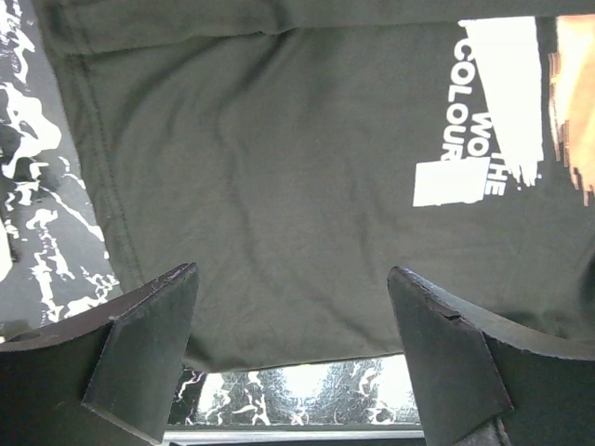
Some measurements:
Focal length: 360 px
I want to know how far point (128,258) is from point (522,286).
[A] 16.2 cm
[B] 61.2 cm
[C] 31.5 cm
[C] 31.5 cm
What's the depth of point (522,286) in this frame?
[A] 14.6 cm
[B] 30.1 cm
[B] 30.1 cm
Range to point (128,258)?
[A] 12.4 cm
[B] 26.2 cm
[B] 26.2 cm
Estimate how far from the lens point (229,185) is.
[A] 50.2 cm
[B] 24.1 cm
[B] 24.1 cm
